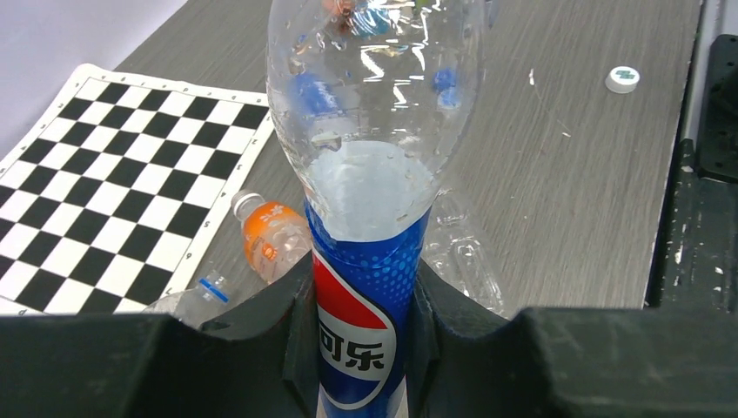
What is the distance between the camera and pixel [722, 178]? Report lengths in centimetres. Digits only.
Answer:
34.0
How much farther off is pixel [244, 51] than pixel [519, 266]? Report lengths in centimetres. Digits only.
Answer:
19.5
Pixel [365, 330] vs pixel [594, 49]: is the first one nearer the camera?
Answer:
yep
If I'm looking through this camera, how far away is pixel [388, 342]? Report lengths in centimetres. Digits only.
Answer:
10.1
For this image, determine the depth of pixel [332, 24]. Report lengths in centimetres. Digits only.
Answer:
8.5
